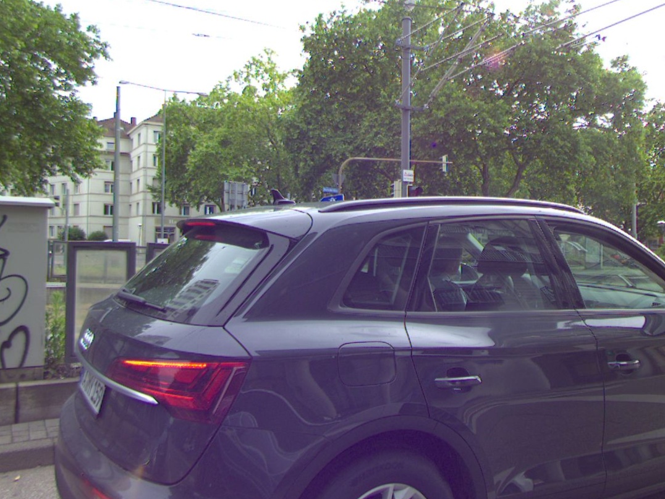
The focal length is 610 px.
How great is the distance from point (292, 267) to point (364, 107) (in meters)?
46.7

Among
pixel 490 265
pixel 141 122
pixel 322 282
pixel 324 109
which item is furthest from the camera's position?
pixel 141 122

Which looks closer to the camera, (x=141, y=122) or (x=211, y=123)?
(x=211, y=123)

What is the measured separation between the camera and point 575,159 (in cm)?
3620

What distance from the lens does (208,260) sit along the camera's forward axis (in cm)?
314

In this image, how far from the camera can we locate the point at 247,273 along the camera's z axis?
2223mm

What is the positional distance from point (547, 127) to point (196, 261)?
36909 millimetres

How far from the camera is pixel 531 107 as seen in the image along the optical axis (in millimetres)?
37804

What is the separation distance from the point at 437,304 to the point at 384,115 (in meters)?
40.4

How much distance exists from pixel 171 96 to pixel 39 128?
36922 millimetres

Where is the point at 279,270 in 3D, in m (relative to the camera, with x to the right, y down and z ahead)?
(-0.18, 0.07, 2.14)

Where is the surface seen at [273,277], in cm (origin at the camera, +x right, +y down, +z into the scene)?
(-21, 9, 218)

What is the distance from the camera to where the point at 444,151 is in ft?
126

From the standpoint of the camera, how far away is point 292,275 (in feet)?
7.22

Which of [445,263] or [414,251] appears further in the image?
[445,263]

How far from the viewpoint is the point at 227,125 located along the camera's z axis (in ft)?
198

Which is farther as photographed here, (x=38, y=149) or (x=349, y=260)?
(x=38, y=149)

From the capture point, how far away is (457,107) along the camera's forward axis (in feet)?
115

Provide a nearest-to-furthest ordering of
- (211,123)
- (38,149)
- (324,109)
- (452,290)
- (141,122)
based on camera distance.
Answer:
(452,290)
(38,149)
(324,109)
(211,123)
(141,122)

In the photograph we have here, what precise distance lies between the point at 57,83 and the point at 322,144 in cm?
1774

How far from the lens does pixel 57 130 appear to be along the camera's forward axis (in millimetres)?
33377

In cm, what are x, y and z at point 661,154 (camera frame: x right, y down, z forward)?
(4090, -1134, 7415)

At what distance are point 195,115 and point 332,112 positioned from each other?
23276mm
